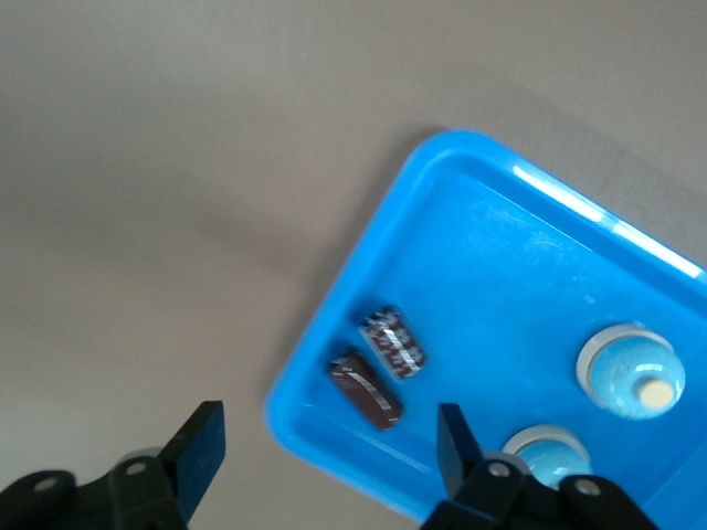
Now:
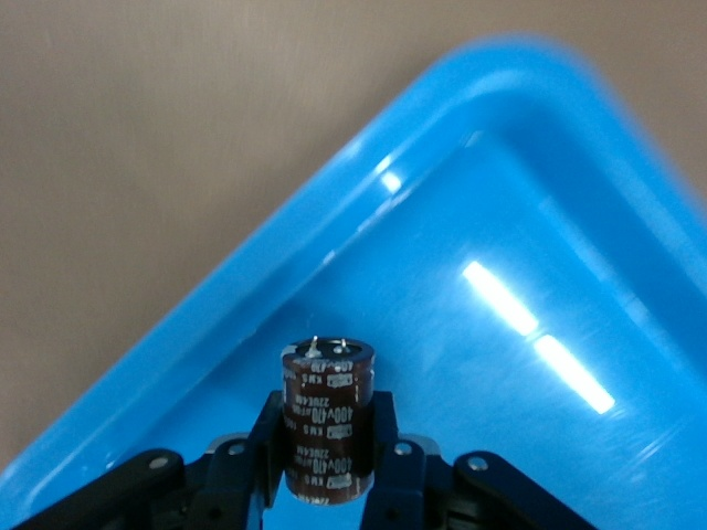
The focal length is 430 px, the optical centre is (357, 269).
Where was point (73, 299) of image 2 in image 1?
[259, 311]
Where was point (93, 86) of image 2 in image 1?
[237, 202]
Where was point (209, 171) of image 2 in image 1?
[308, 227]
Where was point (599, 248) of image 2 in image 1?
[529, 207]
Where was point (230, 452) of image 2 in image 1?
on the gripper
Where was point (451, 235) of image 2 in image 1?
[445, 223]
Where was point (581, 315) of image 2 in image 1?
[531, 245]
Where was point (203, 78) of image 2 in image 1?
[290, 180]
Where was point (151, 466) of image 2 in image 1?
on the gripper
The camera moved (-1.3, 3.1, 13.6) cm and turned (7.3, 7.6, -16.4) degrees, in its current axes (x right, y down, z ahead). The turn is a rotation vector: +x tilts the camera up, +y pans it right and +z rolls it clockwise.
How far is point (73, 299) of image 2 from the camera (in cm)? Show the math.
In image 1: (259, 311)
Lens distortion: small
Corrected for the turn = (259, 311) rotated by (-7.3, -7.6, 16.4) degrees = (179, 330)
Disparity in x = 179 − 73 = 106 px
Pixels from centre = 179 − 357 = -178 px
Depth = (focal length × move right − pixels from centre × move ahead) ÷ disparity = (430 × (-1.3) − (-178) × 13.6) ÷ 106 = (-559 − (-2420.8)) ÷ 106 = 1861.8 ÷ 106 = 17.6 cm
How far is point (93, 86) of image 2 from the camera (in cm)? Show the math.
In image 1: (237, 202)
Lens distortion: small
Corrected for the turn = (237, 202) rotated by (-7.3, -7.6, 16.4) degrees = (193, 215)
Disparity in y = 215 − 86 = 129 px
Pixels from centre = 215 − 269 = -54 px
Depth = (focal length × move down − pixels from centre × move ahead) ÷ disparity = (430 × 3.1 − (-54) × 13.6) ÷ 129 = (1333 − (-734.4)) ÷ 129 = 2067.4 ÷ 129 = 16.0 cm
